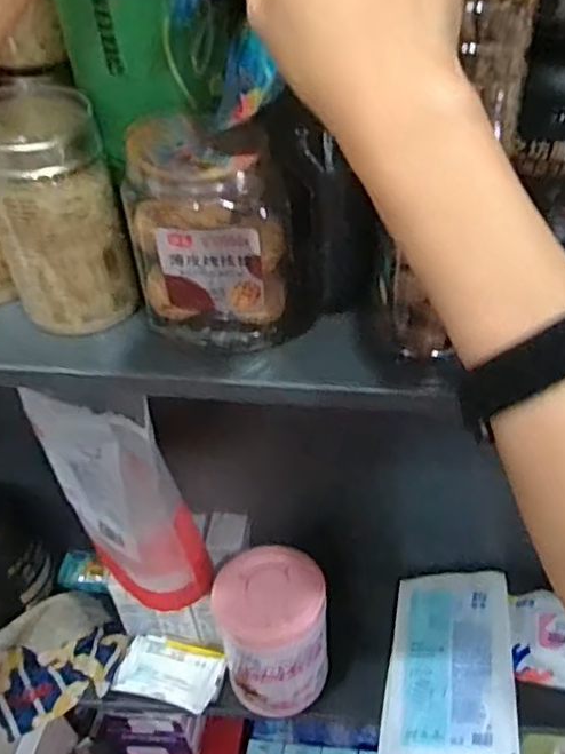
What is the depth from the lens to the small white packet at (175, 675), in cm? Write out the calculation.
Edge pixels: (121, 660), (221, 688)
Real span across the line of sight: about 10.7 cm
Span in pixels = sqrt((221 - 121)^2 + (688 - 660)^2) = 104 px
Focal length: about 730 px
Distance from the camera = focal length * real span / span in pixels = 730 * 10.7 / 104 = 75.1 cm
